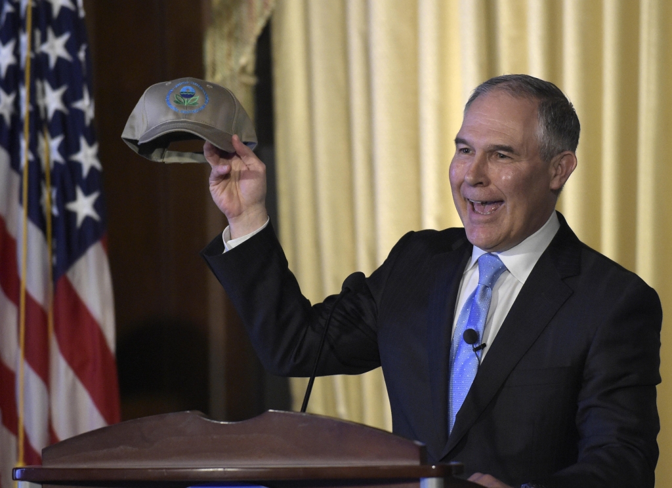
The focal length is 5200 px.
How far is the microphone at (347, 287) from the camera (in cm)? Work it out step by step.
Opposite edges: (363, 273), (300, 412)
Real span parallel to the image plane ~ 22.7 cm
Span in the image = sqrt((363 - 300)**2 + (412 - 273)**2) = 153 px
Distance from the camera = focal length * real span / span in the image = 5200 * 22.7 / 153 = 771.5 cm
